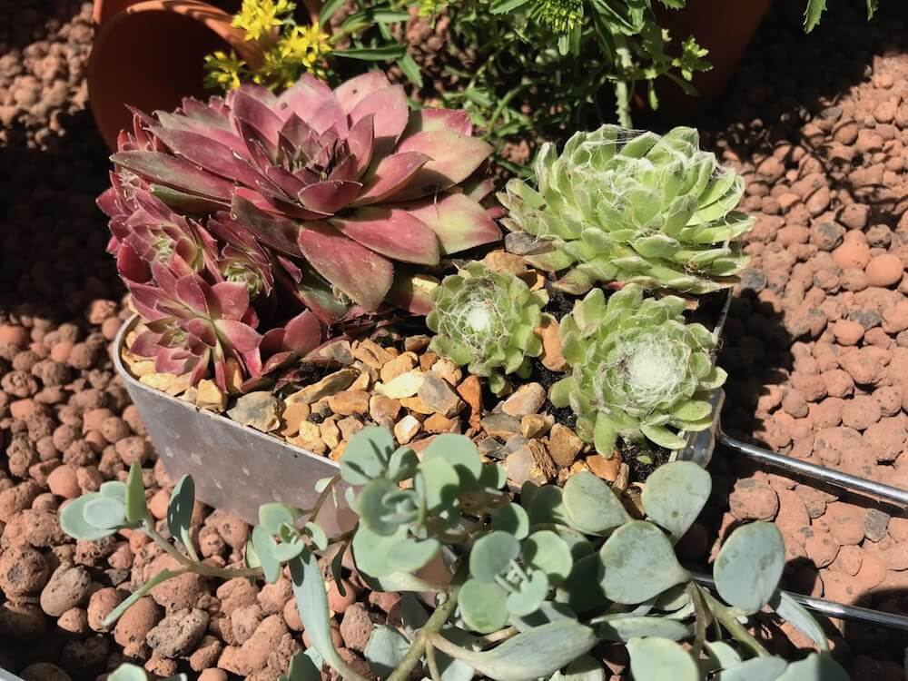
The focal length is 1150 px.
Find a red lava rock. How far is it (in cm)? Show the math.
Location: (137, 626)
Edges: (123, 654), (152, 598)
Apparent span = √((152 − 123)² + (654 − 598)²) = 63 px
True span ≈ 2.0 cm
Depth = focal length × true span ÷ apparent span = 1150 × 2.0 ÷ 63 = 36.5 cm
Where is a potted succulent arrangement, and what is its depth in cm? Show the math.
Location: (385, 249)
Edges: (122, 271), (721, 290)
Apparent span = √((721 − 122)² + (290 − 271)²) = 599 px
True span ≈ 17.8 cm
Depth = focal length × true span ÷ apparent span = 1150 × 17.8 ÷ 599 = 34.2 cm
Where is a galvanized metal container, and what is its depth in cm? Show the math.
Location: (272, 459)
Edges: (154, 446), (708, 455)
Apparent span = √((708 − 154)² + (455 − 446)²) = 554 px
True span ≈ 17.3 cm
Depth = focal length × true span ÷ apparent span = 1150 × 17.3 ÷ 554 = 35.9 cm
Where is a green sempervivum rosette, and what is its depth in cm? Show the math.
Location: (631, 212)
Edges: (498, 196), (749, 225)
Apparent span = √((749 − 498)² + (225 − 196)²) = 253 px
True span ≈ 7.3 cm
Depth = focal length × true span ÷ apparent span = 1150 × 7.3 ÷ 253 = 33.2 cm
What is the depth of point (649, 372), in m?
0.312
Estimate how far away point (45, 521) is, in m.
0.394
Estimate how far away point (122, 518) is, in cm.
28.5
